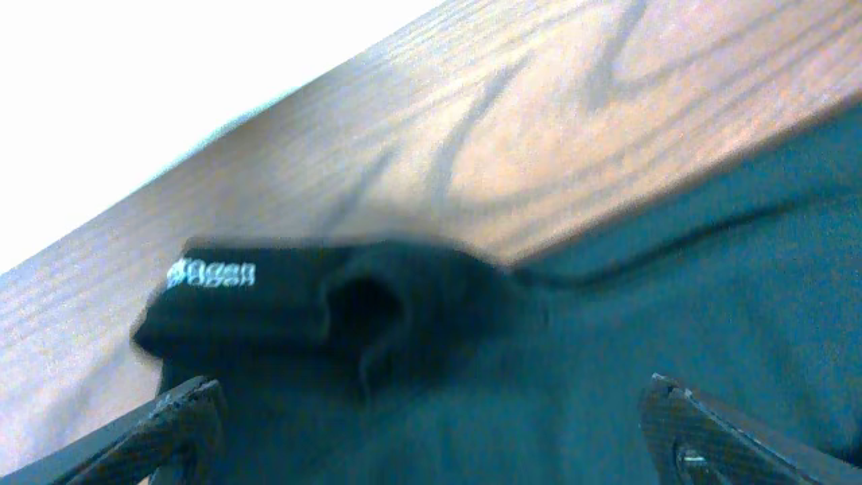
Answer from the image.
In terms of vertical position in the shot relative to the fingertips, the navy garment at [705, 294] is further up.
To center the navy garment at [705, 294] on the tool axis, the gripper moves 12.3cm to the right and 3.5cm down.
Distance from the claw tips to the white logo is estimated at 13.1cm.
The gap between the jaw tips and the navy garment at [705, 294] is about 16.0cm.
